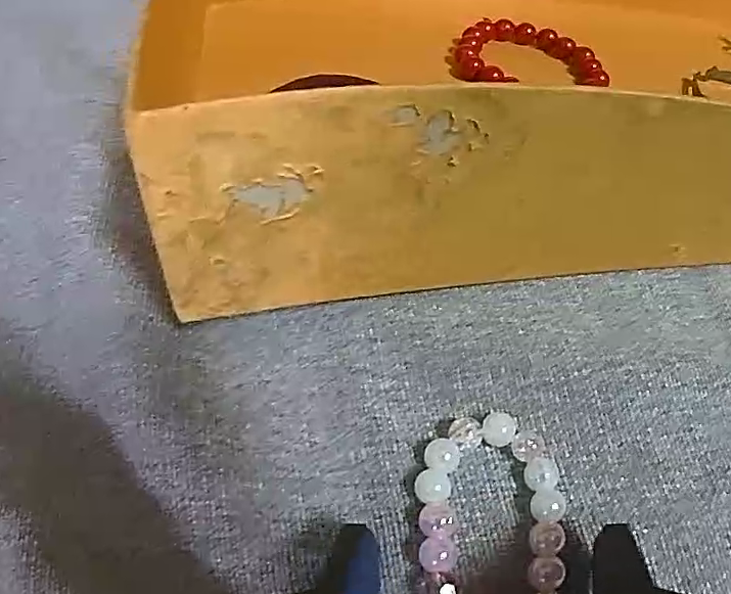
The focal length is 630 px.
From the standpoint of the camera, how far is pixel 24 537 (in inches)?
4.67

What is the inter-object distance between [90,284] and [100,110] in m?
0.089

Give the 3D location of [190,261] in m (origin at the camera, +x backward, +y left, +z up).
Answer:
(-0.138, 0.040, 0.009)

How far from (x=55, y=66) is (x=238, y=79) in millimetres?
94

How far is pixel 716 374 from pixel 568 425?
0.159 ft

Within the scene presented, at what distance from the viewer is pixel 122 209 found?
18.5 cm

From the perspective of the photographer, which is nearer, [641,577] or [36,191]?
[641,577]

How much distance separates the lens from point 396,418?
141mm

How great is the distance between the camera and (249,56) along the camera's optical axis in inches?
9.49

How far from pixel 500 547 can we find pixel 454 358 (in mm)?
48

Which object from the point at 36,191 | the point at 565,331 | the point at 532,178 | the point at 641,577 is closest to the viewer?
the point at 641,577

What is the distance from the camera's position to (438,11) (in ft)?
0.905

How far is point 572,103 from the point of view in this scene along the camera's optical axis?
0.122m

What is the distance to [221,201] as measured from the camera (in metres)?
0.128

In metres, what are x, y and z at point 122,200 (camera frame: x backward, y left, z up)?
(-0.187, 0.078, 0.032)

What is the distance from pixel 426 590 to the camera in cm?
11.5

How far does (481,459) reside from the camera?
13.5cm

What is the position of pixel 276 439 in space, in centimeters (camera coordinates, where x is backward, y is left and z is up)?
(-13.9, 2.1, -3.1)

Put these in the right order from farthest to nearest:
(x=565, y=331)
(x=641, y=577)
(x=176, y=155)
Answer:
(x=565, y=331) → (x=176, y=155) → (x=641, y=577)

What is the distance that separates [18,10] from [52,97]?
0.392ft

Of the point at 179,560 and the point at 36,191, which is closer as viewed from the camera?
the point at 179,560

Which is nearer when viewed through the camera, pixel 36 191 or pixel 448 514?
pixel 448 514

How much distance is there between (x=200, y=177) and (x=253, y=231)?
19mm
